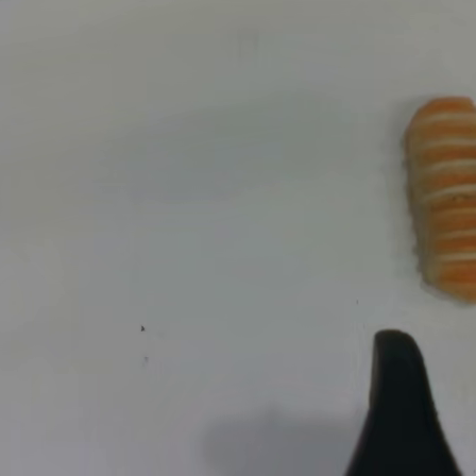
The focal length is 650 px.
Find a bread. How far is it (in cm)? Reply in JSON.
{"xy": [459, 198], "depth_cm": 44.1}
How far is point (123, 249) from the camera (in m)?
0.48
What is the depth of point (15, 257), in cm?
48.4
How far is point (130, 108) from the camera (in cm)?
51.5
